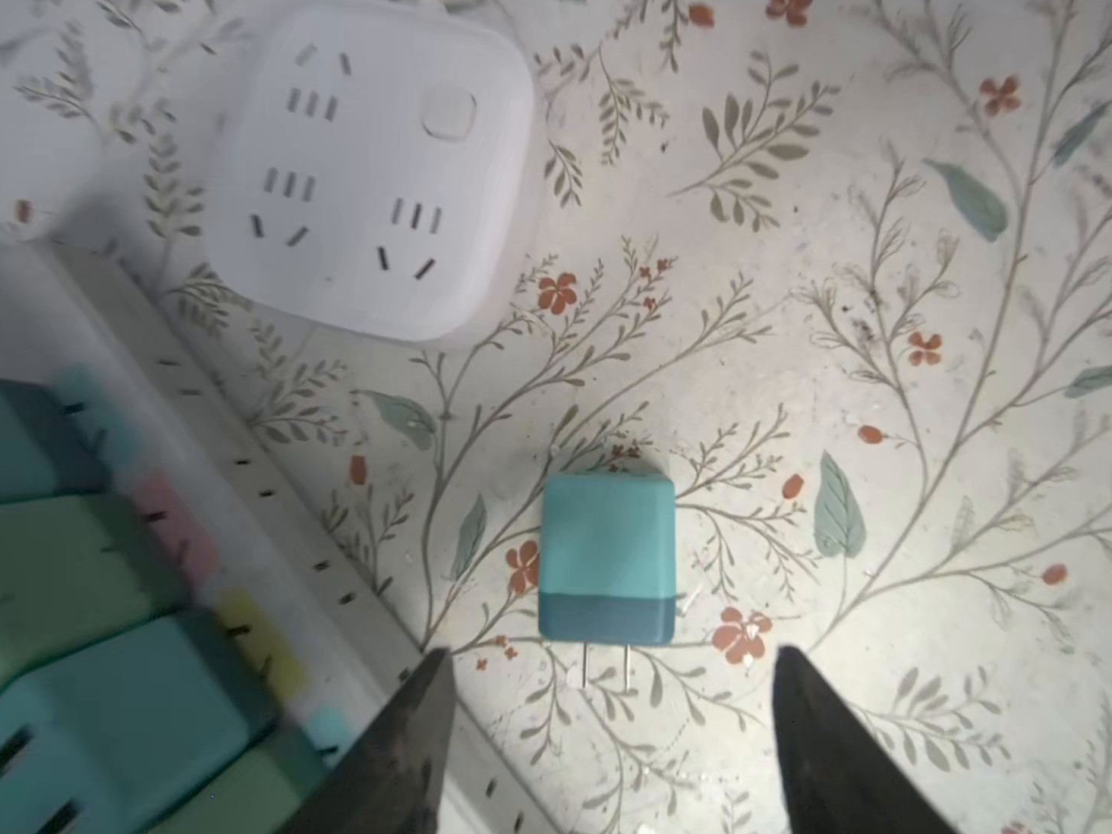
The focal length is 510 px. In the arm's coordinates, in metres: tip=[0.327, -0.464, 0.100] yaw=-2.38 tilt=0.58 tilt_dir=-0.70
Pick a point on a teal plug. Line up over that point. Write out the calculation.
Teal plug: pixel (607, 561)
Going straight down, the gripper lands at: (619, 593)
Gap right in the picture ≈ -0.004 m
Gap up in the picture ≈ 0.009 m
Picture right, in the arm's axes = (cos(yaw), sin(yaw)) = (cos(-2.38), sin(-2.38)) = (-0.724, -0.690)
Picture up, in the arm's axes = (-sin(yaw), cos(yaw)) = (0.690, -0.724)
Move = gap right * picture right + gap up * picture up = -0.004 * (-0.724, -0.690) + 0.009 * (0.690, -0.724) = (0.009, -0.004) m
Goal = tip + move = (0.327, -0.464) + (0.009, -0.004) = (0.336, -0.468) m
Distance to move = sqrt(0.009^2 + (-0.004)^2) = 0.010 m
Already lined up (within 0.02 m)? 0.010 < 0.02, so yes
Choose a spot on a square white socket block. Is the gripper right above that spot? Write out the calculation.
Square white socket block: pixel (370, 166)
Going straight down, the gripper lands at: (619, 593)
Gap right in the picture ≈ -0.077 m
Gap up in the picture ≈ 0.122 m
Picture right, in the arm's axes = (cos(yaw), sin(yaw)) = (cos(-2.38), sin(-2.38)) = (-0.724, -0.690)
Picture up, in the arm's axes = (-sin(yaw), cos(yaw)) = (0.690, -0.724)
Move = gap right * picture right + gap up * picture up = -0.077 * (-0.724, -0.690) + 0.122 * (0.690, -0.724) = (0.140, -0.035) m
Goal = tip + move = (0.327, -0.464) + (0.140, -0.035) = (0.467, -0.499) m
Distance to move = sqrt(0.140^2 + (-0.035)^2) = 0.144 m
Lined up (within 0.02 m)? 0.144 >= 0.02, so no
